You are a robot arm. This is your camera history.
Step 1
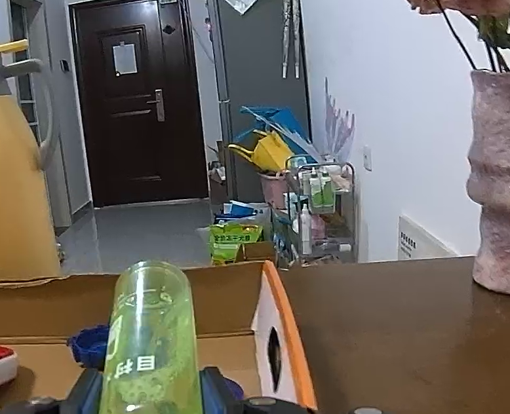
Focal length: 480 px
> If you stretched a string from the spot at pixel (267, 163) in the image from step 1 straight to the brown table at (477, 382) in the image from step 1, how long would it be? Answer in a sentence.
Measured in 3D, the distance from the spot at pixel (267, 163) in the image from step 1 to the brown table at (477, 382) in the image from step 1 is 2316mm.
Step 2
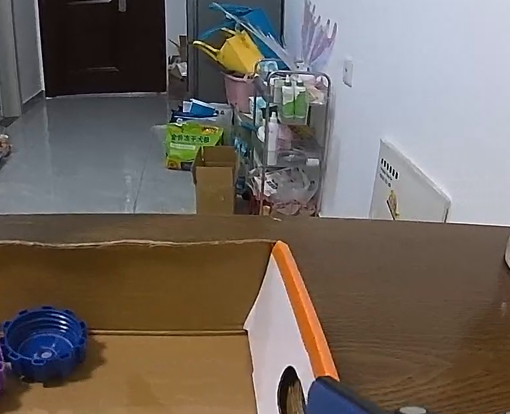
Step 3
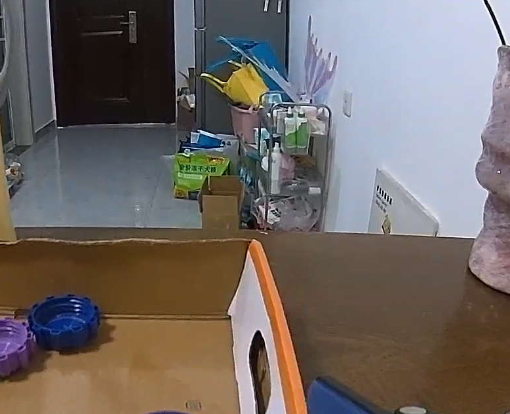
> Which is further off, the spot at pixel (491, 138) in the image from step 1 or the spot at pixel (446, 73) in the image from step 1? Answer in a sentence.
For the spot at pixel (491, 138) in the image from step 1 versus the spot at pixel (446, 73) in the image from step 1, the deeper object is the spot at pixel (446, 73) in the image from step 1.
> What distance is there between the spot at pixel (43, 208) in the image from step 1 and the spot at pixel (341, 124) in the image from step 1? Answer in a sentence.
The straight-line distance between the spot at pixel (43, 208) in the image from step 1 and the spot at pixel (341, 124) in the image from step 1 is 1851mm.
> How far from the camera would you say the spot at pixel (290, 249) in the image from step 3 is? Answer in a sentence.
The camera sees the spot at pixel (290, 249) in the image from step 3 at a depth of 513mm.
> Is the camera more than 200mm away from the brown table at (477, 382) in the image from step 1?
Yes
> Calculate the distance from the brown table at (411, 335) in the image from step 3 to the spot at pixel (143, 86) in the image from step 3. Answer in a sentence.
Going straight from the brown table at (411, 335) in the image from step 3 to the spot at pixel (143, 86) in the image from step 3 covers 4304mm.
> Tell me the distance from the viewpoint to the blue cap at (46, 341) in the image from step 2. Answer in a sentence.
The range from the camera to the blue cap at (46, 341) in the image from step 2 is 264mm.
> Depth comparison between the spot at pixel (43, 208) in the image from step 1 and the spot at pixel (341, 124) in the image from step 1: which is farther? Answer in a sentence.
Checking the spot at pixel (43, 208) in the image from step 1 against the spot at pixel (341, 124) in the image from step 1, the farther from the camera turns out to be the spot at pixel (341, 124) in the image from step 1.
